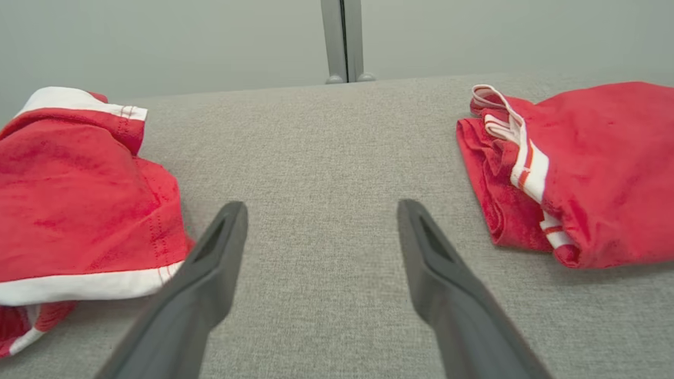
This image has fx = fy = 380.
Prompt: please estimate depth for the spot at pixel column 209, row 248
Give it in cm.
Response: 8.9 cm

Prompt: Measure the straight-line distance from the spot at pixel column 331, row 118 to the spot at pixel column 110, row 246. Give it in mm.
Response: 229 mm

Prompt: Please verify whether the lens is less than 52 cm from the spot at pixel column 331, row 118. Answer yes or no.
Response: Yes

